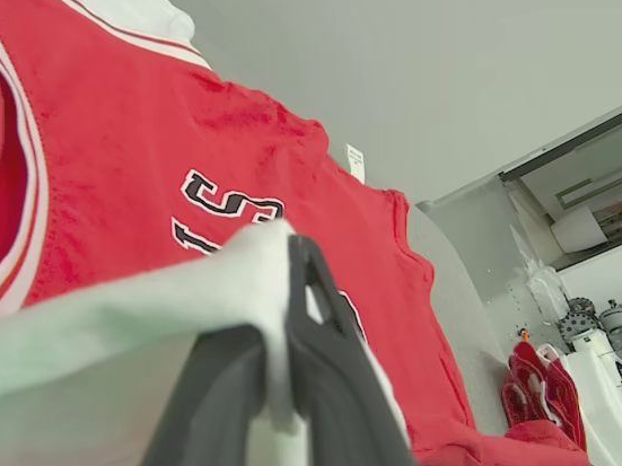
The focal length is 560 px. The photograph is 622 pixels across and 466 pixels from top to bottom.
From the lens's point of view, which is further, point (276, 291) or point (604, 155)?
point (604, 155)

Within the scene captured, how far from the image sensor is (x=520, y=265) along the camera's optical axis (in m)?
3.641

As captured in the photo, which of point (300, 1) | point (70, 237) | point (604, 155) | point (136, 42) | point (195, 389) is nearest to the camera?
point (195, 389)

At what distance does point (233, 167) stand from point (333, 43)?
1.859 ft

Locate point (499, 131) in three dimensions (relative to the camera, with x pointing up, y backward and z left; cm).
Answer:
(19.9, -111.5, -36.7)

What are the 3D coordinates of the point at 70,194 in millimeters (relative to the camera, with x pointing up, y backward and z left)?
(14, -197, 88)

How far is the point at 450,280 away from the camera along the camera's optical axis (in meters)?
0.614

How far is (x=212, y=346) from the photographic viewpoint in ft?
0.253

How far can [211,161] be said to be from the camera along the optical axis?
0.942 ft

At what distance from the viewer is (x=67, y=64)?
0.748 feet

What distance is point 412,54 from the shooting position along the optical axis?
87.0 cm

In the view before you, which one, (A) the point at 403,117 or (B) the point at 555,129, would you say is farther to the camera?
(B) the point at 555,129

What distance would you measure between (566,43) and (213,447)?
103.4 cm

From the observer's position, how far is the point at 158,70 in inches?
11.08

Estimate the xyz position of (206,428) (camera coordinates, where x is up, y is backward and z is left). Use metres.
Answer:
(-0.023, -0.065, 0.012)

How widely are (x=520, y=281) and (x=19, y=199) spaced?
11.609ft

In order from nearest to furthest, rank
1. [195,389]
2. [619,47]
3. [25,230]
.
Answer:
1. [195,389]
2. [25,230]
3. [619,47]

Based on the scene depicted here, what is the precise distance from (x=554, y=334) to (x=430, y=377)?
3.216 m

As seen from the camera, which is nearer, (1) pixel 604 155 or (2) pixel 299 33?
(2) pixel 299 33

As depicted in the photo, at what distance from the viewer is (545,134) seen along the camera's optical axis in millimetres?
1156

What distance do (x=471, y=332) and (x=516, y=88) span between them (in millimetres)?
596

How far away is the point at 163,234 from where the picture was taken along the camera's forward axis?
0.227m

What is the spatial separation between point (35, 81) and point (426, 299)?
337mm
